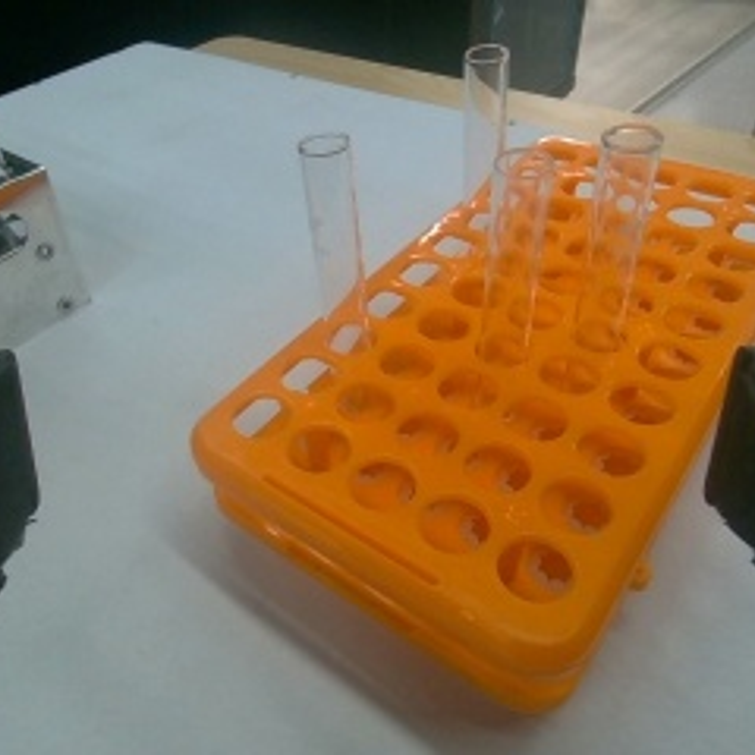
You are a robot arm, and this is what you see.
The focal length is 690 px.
* **Euclidean the orange plastic rack near <460, 479>–the test tube near <633, 139> (cm):** 10.0
* **the test tube near <633, 139> physical width (cm):** 1.4
* **range to the orange plastic rack near <460, 479> (cm):** 18.5
